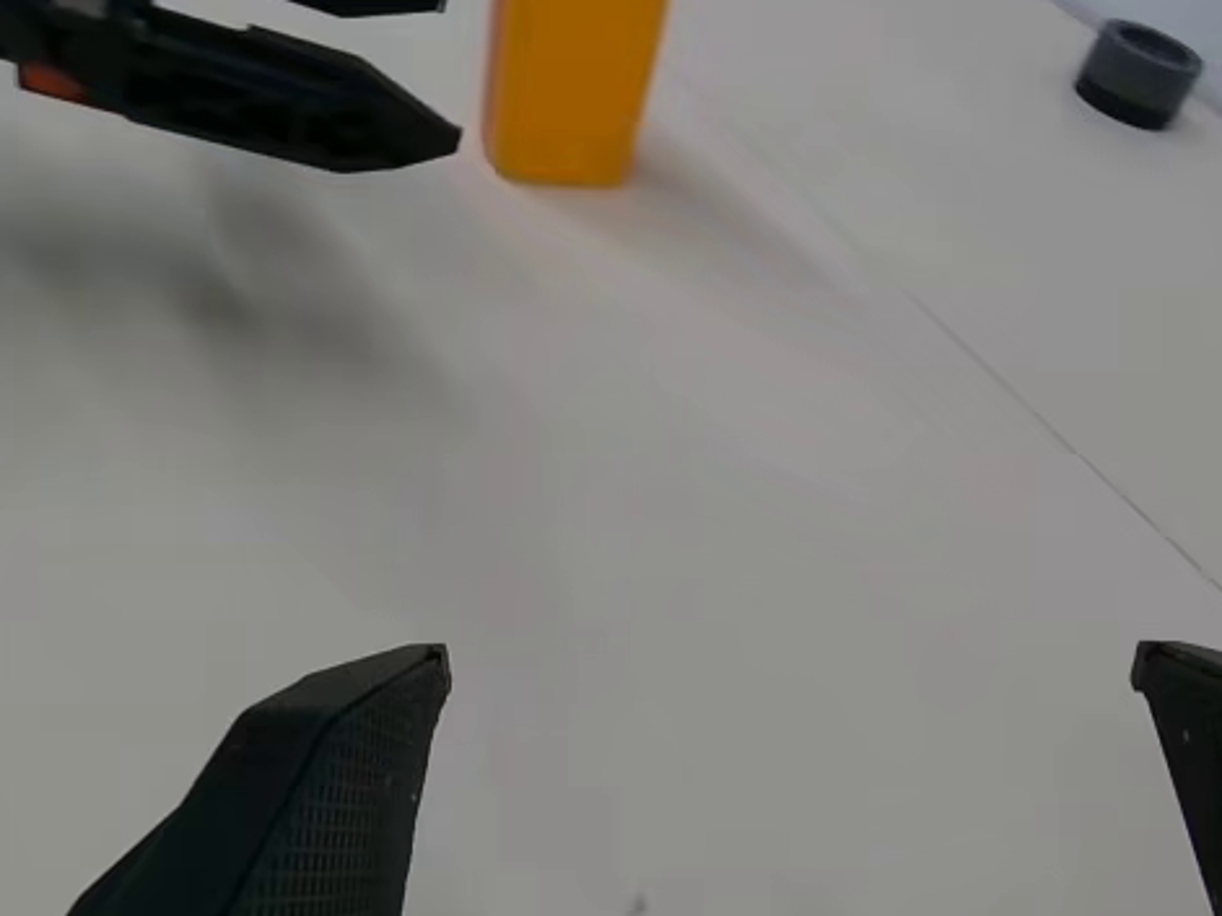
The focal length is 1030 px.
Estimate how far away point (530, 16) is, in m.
0.330
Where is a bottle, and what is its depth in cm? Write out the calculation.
Pixel: (579, 19)
Endpoints: (491, 57), (651, 75)
Span in the image = sqrt((651 - 491)**2 + (75 - 57)**2) = 161 px
True span ~ 5.5 cm
Distance = focal length * true span / span in the image = 1030 * 5.5 / 161 = 35.2 cm
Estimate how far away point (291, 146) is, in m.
0.269
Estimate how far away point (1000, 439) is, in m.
0.355
